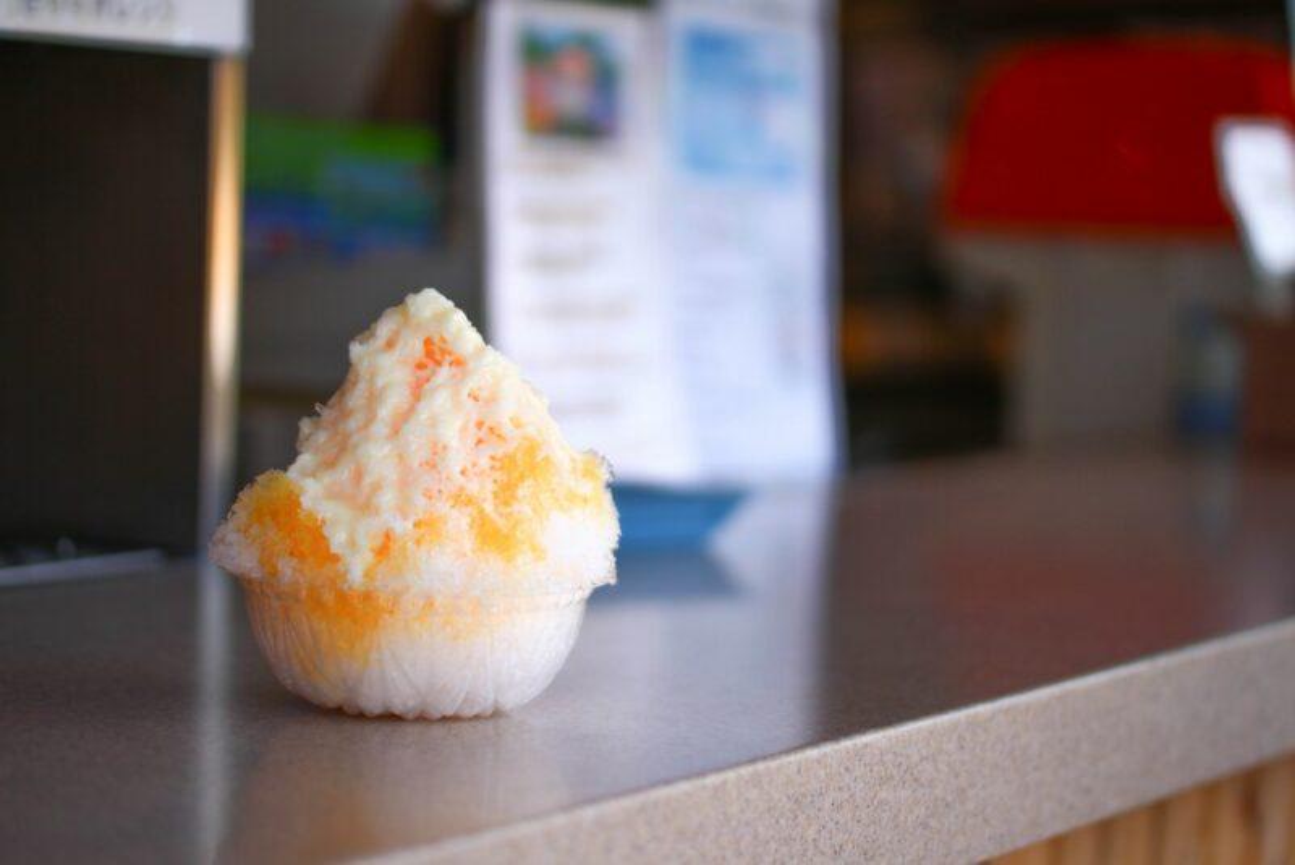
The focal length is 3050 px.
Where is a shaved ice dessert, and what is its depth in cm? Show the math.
Position in the image: (424, 532)
Edge pixels: (366, 713), (479, 337)
Size in pixels = √((479 - 366)² + (713 - 337)²) = 393 px
True size ≈ 14.0 cm
Depth = focal length · true size / size in pixels = 3050 · 14.0 / 393 = 108.7 cm
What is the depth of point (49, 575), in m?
1.428
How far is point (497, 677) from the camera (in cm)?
110.1
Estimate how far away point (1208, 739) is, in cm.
134.6
